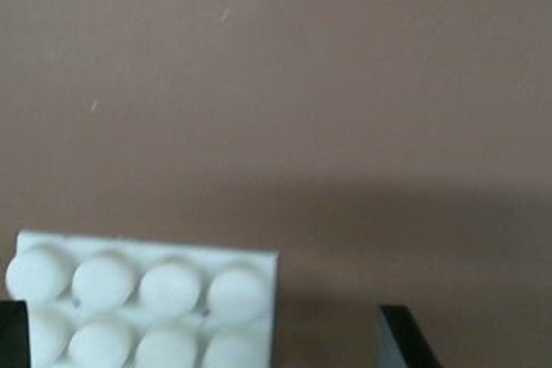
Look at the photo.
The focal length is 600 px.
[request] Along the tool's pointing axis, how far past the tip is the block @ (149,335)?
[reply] around 0.055 metres
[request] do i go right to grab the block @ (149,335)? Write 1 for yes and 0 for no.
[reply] 0
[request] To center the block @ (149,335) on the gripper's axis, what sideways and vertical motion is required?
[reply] left: 0.026 metres / down: 0.035 metres
